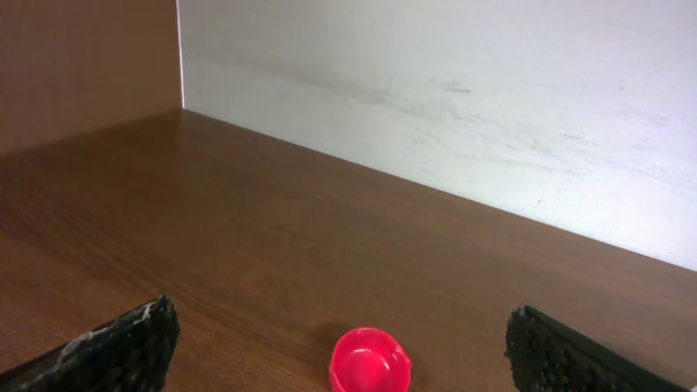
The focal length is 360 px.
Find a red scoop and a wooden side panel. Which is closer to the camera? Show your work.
Red scoop: pixel (370, 360), depth ≈ 28.0 cm
Wooden side panel: pixel (88, 65), depth ≈ 53.3 cm
Depths: 28.0 < 53.3
Closer to the camera: red scoop
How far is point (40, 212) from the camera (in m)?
0.368
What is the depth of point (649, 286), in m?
0.479
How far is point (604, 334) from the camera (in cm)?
37.6
